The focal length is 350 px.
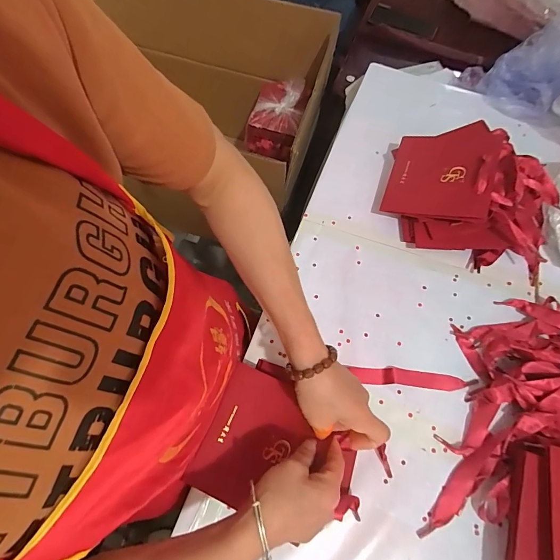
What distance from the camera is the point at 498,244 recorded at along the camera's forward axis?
19.12 inches

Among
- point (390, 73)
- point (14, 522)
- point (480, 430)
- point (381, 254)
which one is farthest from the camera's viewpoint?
point (390, 73)

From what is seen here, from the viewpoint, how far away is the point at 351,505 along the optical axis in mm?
386

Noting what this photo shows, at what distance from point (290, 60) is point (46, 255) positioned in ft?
2.88

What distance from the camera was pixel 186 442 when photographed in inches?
13.40

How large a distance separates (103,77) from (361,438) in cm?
35.9

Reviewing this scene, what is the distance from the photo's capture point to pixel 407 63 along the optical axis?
0.81 m

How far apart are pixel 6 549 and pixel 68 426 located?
0.05 m

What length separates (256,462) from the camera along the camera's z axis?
382mm

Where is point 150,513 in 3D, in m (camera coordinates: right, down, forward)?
(-0.135, 0.243, 0.362)

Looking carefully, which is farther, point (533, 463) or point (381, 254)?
point (381, 254)

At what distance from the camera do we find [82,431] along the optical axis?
163 mm

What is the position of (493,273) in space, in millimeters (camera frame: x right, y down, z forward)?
(316, -10, 523)

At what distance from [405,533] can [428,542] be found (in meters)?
0.03

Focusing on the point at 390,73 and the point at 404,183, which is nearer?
the point at 404,183

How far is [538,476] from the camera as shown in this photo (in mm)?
384

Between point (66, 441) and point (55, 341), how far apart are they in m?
0.05

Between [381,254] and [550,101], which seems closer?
[381,254]

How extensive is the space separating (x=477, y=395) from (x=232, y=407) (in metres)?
0.30

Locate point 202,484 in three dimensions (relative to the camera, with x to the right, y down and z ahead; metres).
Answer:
(-0.083, 0.220, 0.374)

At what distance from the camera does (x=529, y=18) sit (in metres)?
0.79

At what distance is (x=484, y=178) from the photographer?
485 millimetres

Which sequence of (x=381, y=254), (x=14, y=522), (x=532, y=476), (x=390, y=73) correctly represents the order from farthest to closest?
(x=390, y=73), (x=381, y=254), (x=532, y=476), (x=14, y=522)
